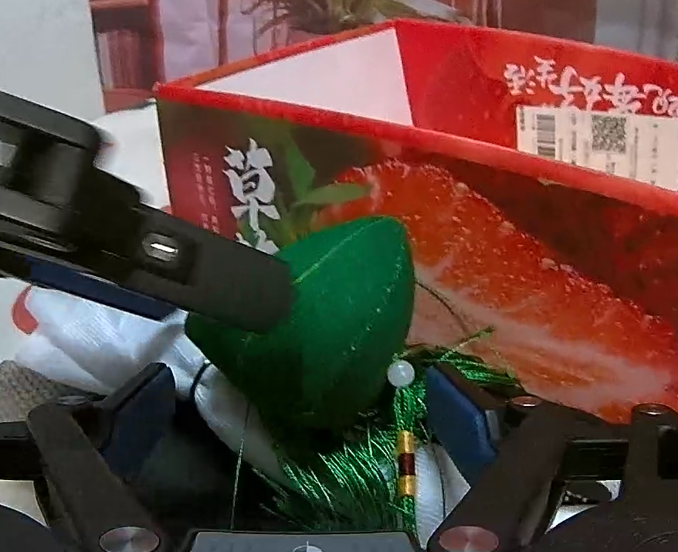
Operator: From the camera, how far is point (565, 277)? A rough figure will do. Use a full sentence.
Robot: The z-distance from the camera to point (565, 277) is 0.17 meters.
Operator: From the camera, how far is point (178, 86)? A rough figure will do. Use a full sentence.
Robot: The z-distance from the camera to point (178, 86) is 0.24 meters.
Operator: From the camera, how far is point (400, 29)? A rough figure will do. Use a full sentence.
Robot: The z-distance from the camera to point (400, 29) is 0.40 meters.
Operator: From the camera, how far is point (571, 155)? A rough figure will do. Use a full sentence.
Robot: The z-distance from the camera to point (571, 155) is 0.37 meters.
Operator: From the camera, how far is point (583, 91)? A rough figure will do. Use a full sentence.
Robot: The z-distance from the camera to point (583, 91) is 0.34 meters.
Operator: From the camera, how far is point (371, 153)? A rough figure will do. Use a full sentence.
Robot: The z-distance from the camera to point (371, 153) is 0.19 meters.
